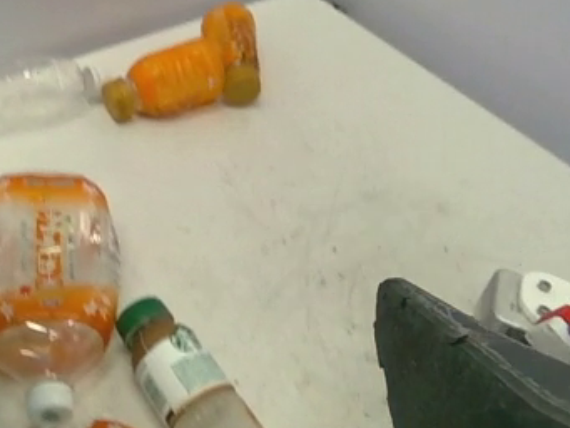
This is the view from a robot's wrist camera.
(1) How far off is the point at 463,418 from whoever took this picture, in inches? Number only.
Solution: 4.2
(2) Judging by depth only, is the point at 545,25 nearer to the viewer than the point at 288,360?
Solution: no
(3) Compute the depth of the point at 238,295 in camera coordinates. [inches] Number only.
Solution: 23.6
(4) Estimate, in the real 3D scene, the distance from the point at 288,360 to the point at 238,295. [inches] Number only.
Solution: 2.8
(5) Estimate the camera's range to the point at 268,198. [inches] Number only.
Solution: 27.0
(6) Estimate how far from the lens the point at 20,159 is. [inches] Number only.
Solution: 25.7
